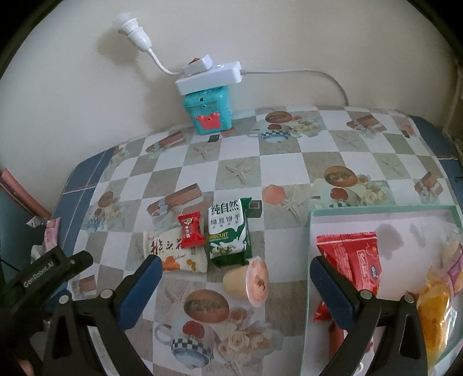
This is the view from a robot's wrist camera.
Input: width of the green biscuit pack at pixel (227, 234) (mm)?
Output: 44 millimeters
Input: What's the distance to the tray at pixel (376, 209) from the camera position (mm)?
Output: 159 millimeters
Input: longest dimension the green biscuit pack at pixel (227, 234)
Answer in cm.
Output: 7 centimeters
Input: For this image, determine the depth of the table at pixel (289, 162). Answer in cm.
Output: 25 centimeters
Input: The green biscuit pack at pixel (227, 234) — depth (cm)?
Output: 19 centimeters
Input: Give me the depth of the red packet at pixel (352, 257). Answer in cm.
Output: 13 centimeters
